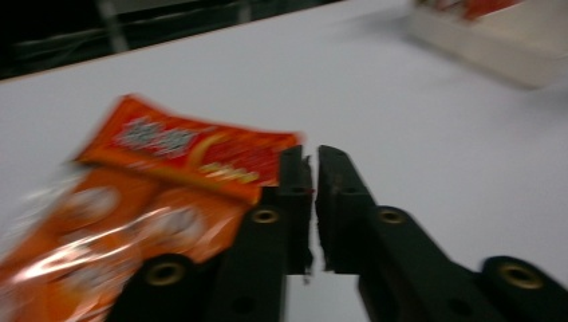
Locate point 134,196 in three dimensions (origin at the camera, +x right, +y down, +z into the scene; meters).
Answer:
(-0.111, 0.026, 0.215)

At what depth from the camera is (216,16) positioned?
2147 millimetres

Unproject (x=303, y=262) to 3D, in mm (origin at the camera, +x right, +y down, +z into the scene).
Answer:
(5, 27, 79)

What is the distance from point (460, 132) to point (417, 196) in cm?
11.8

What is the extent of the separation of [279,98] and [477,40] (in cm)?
29.1

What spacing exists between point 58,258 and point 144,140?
0.123 metres

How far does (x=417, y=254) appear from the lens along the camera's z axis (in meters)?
0.058

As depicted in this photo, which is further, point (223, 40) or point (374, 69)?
point (223, 40)

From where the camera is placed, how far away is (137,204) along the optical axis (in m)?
0.209

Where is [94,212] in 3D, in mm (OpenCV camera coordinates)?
(-132, 36, 201)

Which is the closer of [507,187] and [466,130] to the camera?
[507,187]

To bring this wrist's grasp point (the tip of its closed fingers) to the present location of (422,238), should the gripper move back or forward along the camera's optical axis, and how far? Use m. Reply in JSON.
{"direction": "back", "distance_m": 0.050}

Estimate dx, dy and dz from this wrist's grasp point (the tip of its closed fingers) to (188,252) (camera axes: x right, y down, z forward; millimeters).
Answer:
(-71, 51, 73)

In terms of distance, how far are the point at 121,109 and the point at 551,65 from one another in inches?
19.27

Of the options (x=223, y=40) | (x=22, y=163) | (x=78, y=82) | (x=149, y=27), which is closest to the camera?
(x=22, y=163)

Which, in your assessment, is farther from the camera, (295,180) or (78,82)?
(78,82)

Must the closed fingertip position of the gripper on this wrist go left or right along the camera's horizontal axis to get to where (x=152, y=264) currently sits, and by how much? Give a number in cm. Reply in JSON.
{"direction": "left", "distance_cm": 3.6}

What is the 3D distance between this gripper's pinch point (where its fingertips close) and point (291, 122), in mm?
206

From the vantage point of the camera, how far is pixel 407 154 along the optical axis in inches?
11.33

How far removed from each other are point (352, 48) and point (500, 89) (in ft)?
0.676

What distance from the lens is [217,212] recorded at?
0.211 m

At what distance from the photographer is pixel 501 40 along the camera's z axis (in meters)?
0.373

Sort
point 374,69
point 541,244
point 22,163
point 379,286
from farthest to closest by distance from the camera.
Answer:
point 374,69 > point 22,163 > point 541,244 > point 379,286

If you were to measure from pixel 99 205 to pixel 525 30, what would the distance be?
1.999ft

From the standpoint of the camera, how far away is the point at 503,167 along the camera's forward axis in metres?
0.282

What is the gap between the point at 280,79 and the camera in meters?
0.372

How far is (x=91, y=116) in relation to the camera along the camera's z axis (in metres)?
0.304
